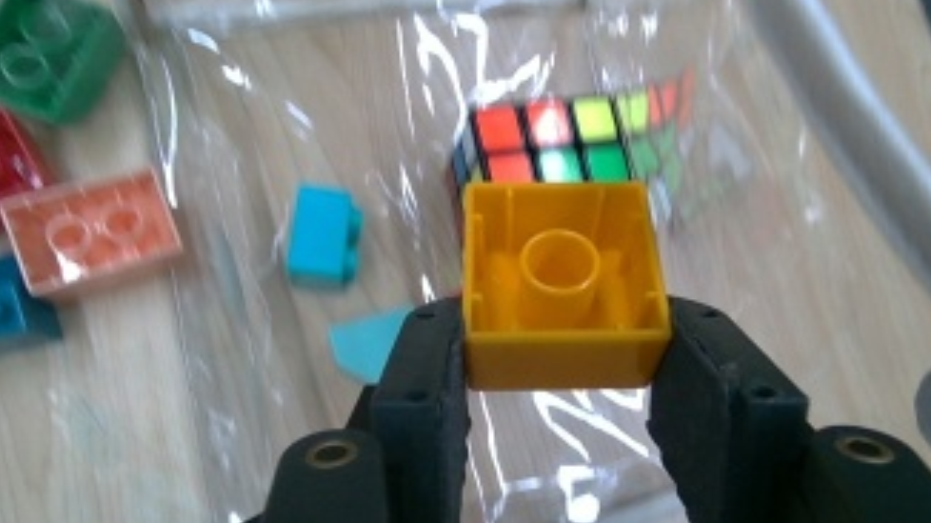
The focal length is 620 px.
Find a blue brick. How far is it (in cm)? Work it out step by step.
Pixel: (326, 221)
Edges: (319, 283), (330, 190)
Apparent size = √((330 − 319)² + (283 − 190)²) = 94 px
Real size ≈ 3.3 cm
Depth = focal length × real size ÷ apparent size = 620 × 3.3 ÷ 94 = 21.8 cm
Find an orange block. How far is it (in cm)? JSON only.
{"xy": [92, 235], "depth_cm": 20.5}
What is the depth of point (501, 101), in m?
0.279
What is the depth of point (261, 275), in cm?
23.9
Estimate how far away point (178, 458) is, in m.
0.220
